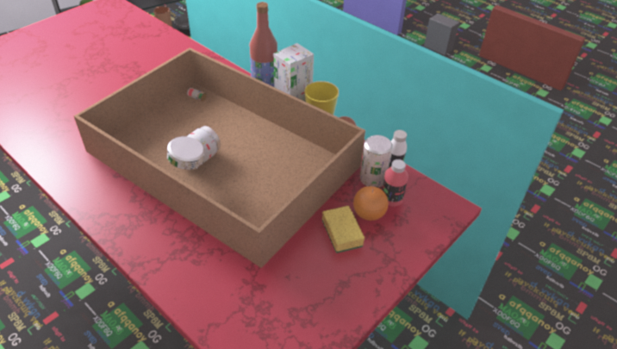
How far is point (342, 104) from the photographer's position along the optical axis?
6.433 feet

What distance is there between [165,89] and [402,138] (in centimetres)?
70.0

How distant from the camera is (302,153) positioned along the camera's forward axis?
1.406 metres

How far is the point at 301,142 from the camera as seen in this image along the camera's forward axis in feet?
4.715

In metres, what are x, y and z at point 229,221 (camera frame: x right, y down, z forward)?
(-0.165, 0.097, 1.117)

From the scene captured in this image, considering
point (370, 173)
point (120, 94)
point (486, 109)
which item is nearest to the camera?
point (370, 173)

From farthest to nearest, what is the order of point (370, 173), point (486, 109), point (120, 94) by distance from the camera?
point (486, 109) → point (120, 94) → point (370, 173)

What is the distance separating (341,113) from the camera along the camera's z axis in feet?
6.527

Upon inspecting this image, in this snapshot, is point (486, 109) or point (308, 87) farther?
point (486, 109)

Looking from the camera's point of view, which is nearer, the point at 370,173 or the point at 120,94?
the point at 370,173

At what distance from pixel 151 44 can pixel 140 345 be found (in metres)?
1.102

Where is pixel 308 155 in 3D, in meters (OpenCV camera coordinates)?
(-0.001, -0.050, 1.402)

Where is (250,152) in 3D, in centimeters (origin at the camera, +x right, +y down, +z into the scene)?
(-15.3, -5.9, 140.5)

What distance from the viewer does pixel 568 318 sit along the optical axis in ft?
7.017

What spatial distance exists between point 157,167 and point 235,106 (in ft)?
1.364

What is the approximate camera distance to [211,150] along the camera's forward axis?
1.340 metres

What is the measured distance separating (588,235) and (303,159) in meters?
1.674

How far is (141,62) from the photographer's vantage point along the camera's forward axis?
1.693 meters

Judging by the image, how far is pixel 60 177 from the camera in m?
1.325

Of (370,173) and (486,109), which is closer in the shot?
(370,173)

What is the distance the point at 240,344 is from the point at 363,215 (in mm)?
395

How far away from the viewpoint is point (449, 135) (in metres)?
1.689

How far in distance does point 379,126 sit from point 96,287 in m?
1.311
